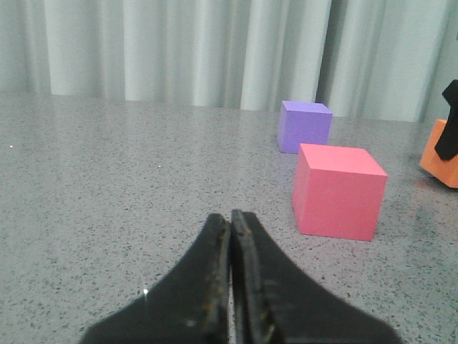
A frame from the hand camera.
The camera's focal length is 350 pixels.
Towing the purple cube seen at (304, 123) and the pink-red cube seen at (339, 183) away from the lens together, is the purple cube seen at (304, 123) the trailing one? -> No.
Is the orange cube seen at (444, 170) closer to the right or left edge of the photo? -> Right.
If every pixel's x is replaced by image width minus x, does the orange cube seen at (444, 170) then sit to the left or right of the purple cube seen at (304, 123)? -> Left.
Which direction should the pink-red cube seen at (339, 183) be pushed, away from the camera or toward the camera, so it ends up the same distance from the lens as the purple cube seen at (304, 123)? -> Away from the camera.
